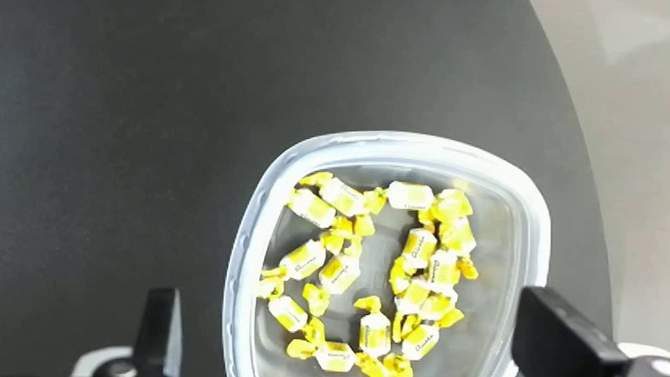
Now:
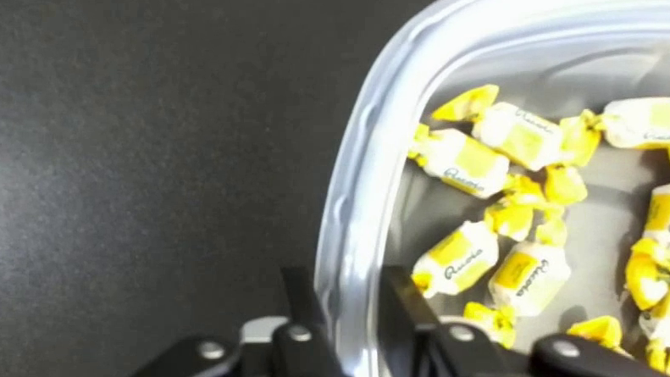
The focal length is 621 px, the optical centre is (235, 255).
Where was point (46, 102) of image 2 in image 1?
[32, 176]
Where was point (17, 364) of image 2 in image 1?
[14, 335]
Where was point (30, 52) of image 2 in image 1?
[21, 145]
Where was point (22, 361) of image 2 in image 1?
[17, 333]
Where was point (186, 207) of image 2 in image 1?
[121, 240]
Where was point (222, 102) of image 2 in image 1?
[143, 177]
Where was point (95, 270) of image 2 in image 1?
[64, 278]
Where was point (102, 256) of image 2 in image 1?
[68, 269]
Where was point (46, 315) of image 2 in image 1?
[32, 305]
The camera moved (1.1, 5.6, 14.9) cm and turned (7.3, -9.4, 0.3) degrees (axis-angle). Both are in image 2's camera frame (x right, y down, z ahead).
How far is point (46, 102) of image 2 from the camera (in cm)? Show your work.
Match in image 1: (32, 176)
Lens distortion: small
Without the rotation = (32, 176) rotated by (-7.3, 9.4, -0.3) degrees = (141, 258)
Disparity in y = 258 − 102 = 156 px
Pixels from centre = 258 − 255 = 3 px
Depth = (focal length × move down − pixels from centre × move ahead) ÷ disparity = (621 × 5.6 − 3 × 14.9) ÷ 156 = (3477.6 − 44.7) ÷ 156 = 3432.9 ÷ 156 = 22.0 cm
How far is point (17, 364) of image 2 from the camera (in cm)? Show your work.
Match in image 1: (14, 335)
Lens distortion: small
Without the rotation = (14, 335) rotated by (-7.3, 9.4, -0.3) degrees = (120, 413)
Disparity in x = 120 − 17 = 103 px
Pixels from centre = 120 − 235 = -115 px
Depth = (focal length × move right − pixels from centre × move ahead) ÷ disparity = (621 × 1.1 − (-115) × 14.9) ÷ 103 = (683.1 − (-1713.5)) ÷ 103 = 2396.6 ÷ 103 = 23.3 cm
